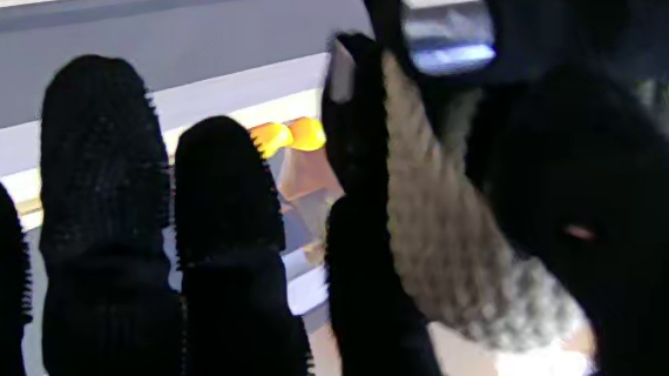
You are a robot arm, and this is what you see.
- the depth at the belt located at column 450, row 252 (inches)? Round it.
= 5
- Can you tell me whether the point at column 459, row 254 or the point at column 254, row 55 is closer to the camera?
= point at column 459, row 254
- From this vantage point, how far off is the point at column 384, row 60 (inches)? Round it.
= 5
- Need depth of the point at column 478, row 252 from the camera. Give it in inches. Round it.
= 5
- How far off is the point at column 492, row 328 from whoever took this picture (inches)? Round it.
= 5
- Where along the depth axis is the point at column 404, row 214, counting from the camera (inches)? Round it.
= 5
